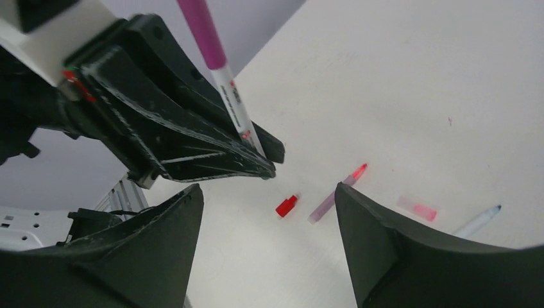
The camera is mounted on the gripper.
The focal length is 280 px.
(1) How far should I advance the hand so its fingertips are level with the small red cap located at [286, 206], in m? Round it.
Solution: 0.11
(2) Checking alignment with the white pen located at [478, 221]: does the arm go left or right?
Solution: right
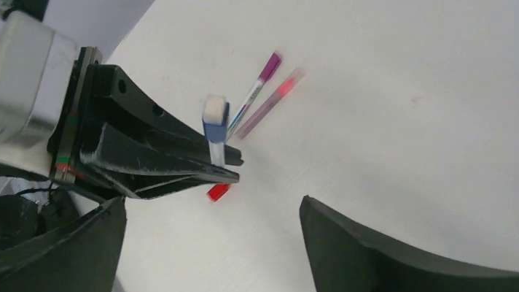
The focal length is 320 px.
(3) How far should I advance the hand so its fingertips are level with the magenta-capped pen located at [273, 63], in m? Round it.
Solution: 0.28
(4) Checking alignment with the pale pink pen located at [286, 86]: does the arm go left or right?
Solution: right
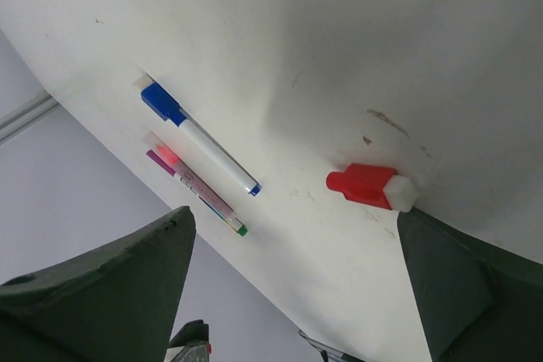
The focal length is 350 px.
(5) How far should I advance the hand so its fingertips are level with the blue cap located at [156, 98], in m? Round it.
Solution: 0.11
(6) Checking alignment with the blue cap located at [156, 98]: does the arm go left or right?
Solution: left
